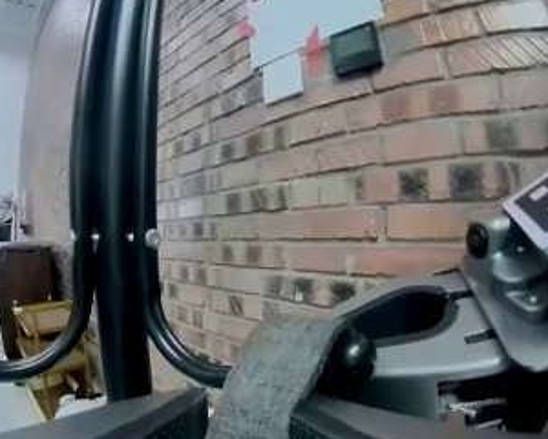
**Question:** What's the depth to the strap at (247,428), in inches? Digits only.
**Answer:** 3

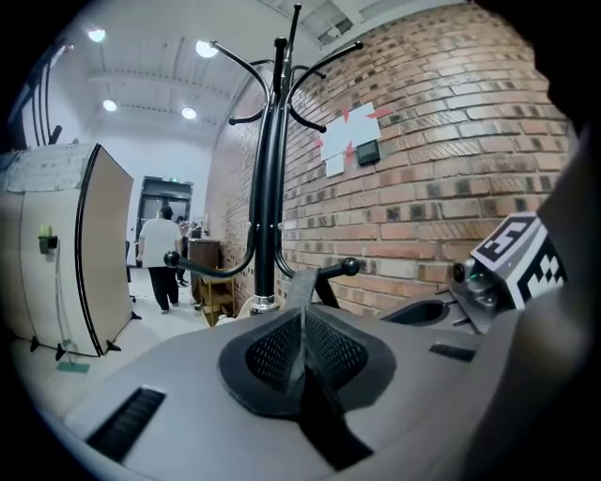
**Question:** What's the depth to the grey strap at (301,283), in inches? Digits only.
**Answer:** 6

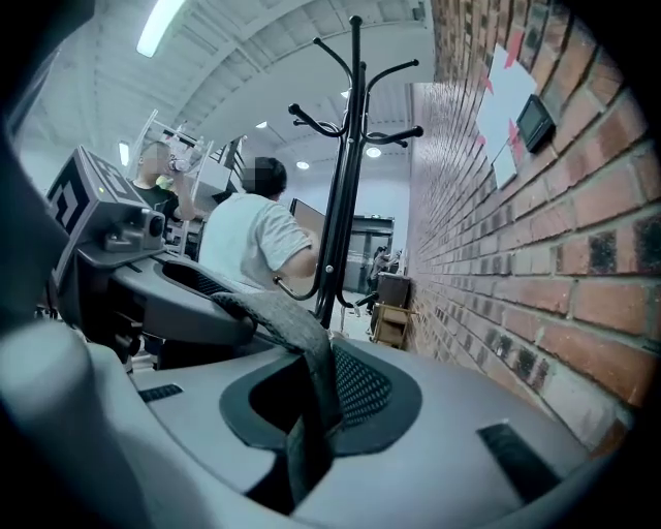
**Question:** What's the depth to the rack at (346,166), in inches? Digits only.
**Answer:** 10

